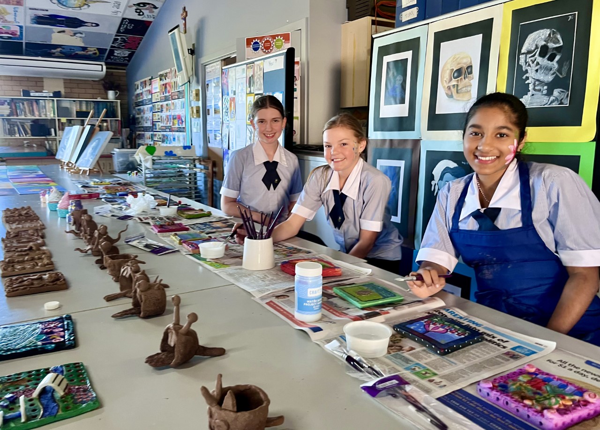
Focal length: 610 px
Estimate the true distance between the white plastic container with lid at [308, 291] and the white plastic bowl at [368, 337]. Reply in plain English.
~0.18 m
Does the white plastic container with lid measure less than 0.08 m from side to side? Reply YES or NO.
YES.
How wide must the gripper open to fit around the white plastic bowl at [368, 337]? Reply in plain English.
Around 0.10 m, I'd say.
